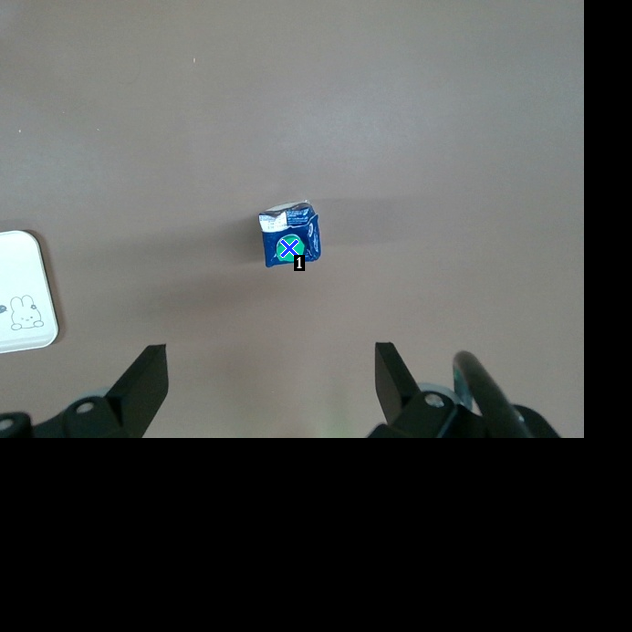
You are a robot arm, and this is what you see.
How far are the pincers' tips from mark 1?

26.4 centimetres

